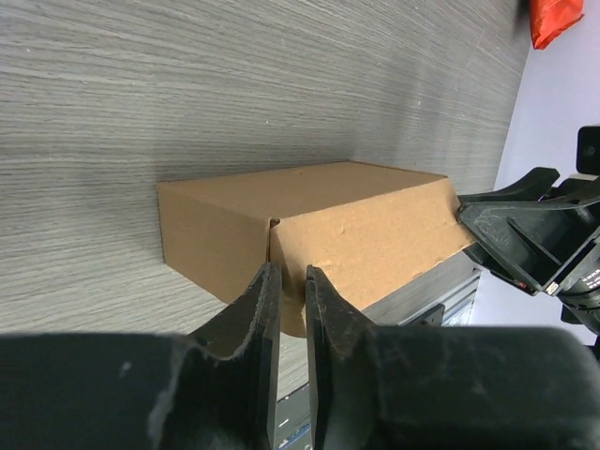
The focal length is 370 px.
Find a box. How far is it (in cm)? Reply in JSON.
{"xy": [376, 225], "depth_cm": 19.1}
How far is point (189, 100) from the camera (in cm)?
20.4
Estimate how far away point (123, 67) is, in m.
0.17
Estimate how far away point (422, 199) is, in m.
0.23
